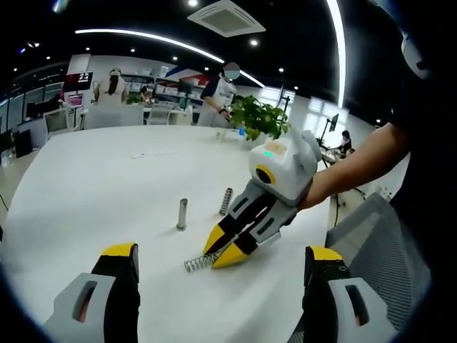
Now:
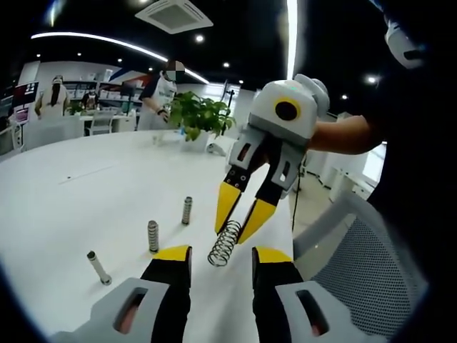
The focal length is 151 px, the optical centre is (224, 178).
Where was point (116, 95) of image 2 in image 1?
[173, 91]
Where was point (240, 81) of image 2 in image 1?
[296, 87]
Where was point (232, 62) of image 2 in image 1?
[287, 68]
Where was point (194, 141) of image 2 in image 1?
[253, 141]
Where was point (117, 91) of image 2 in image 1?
[174, 87]
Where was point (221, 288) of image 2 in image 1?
[269, 246]
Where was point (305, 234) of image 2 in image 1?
[337, 226]
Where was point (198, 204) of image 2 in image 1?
hidden
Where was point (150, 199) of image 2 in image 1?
[218, 179]
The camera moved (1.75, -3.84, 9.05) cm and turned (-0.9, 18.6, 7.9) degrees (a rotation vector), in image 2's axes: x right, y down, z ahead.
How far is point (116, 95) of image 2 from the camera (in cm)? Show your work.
Same point in image 1: (173, 91)
Lens distortion: too large to triangulate
Depth by eye ~ 355.0 cm
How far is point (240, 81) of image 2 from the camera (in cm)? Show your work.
Same point in image 1: (296, 87)
Lens distortion: too large to triangulate
Depth by eye ~ 457.6 cm
